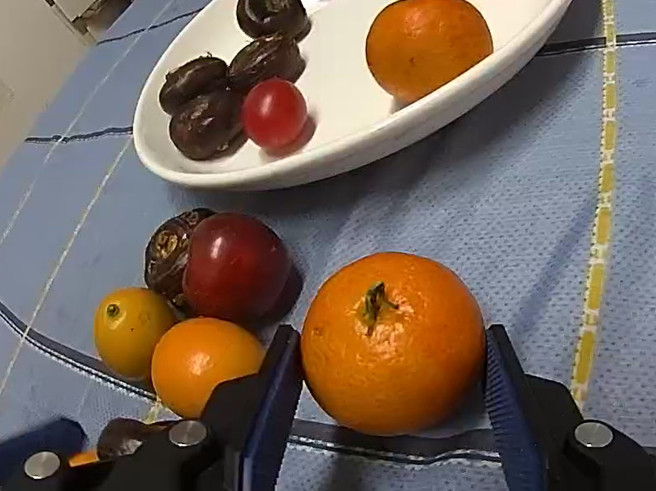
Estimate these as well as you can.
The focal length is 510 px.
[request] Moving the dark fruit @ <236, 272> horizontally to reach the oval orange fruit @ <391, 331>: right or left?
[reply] Right
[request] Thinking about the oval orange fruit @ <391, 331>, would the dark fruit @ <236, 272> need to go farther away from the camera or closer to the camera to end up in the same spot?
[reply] Closer
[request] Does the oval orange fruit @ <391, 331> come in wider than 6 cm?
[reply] No
